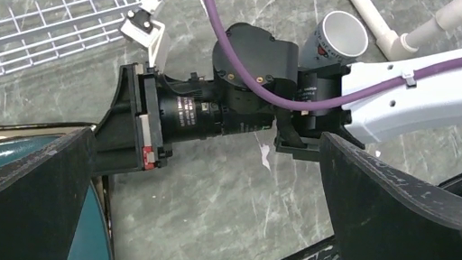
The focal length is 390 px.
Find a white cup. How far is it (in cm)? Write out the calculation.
Pixel: (336, 45)
Edge pixels: (306, 41), (366, 35)
Span in the image = √((366 − 306)² + (41 − 35)²) = 60 px
Real span ≈ 8.1 cm
Distance from the camera = focal length × real span ÷ span in the image = 390 × 8.1 ÷ 60 = 52.6 cm
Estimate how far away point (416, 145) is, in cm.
58.6
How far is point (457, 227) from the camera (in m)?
0.063
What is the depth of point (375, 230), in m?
0.095
